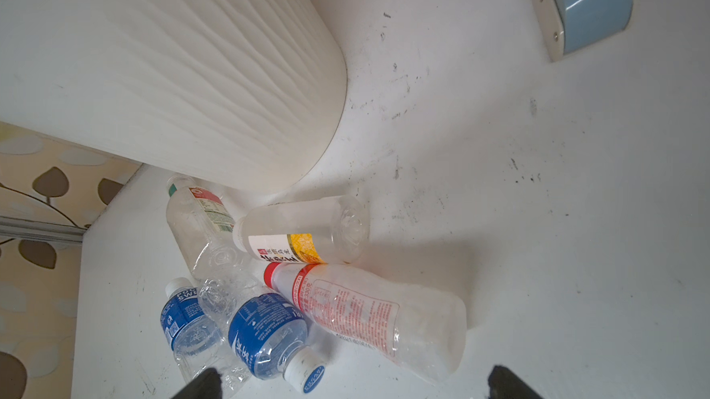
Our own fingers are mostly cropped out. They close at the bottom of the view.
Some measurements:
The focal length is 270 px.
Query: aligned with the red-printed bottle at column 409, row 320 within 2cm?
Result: no
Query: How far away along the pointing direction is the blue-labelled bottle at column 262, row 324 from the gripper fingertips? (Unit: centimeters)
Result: roughly 11.8cm
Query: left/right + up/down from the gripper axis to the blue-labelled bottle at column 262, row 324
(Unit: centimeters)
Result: 8.1cm left, 9.1cm down
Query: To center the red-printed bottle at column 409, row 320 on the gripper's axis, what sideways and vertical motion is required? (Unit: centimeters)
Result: 3.5cm right, 3.5cm down
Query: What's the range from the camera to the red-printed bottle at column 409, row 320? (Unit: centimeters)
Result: roughly 16.6cm
